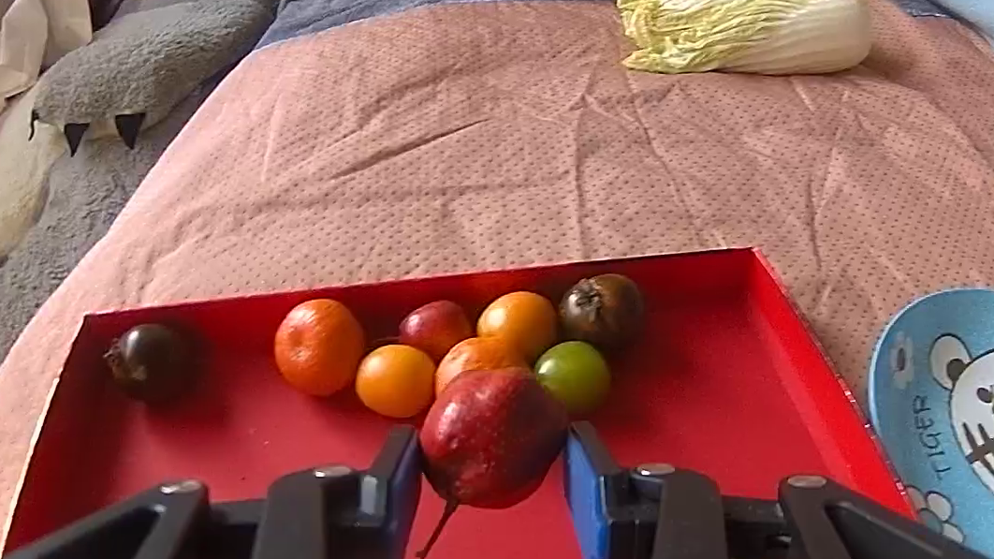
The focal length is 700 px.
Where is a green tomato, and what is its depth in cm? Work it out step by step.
Pixel: (572, 369)
Opposite edges: (551, 347), (601, 401)
Span in the image = √((601 - 551)² + (401 - 347)²) = 74 px
Actual span ≈ 3.0 cm
Depth = focal length × actual span / span in the image = 700 × 3.0 / 74 = 28.4 cm
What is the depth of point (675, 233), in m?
0.382
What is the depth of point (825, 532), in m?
0.076
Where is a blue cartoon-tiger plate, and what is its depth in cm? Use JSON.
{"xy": [993, 500], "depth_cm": 24.2}
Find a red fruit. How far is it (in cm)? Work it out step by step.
Pixel: (494, 433)
Opposite edges: (436, 490), (543, 387)
Span in the image = √((543 - 436)² + (490 - 387)²) = 149 px
Actual span ≈ 3.1 cm
Depth = focal length × actual span / span in the image = 700 × 3.1 / 149 = 14.6 cm
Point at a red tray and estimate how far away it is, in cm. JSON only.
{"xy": [728, 390], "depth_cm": 29.8}
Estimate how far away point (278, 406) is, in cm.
29.7
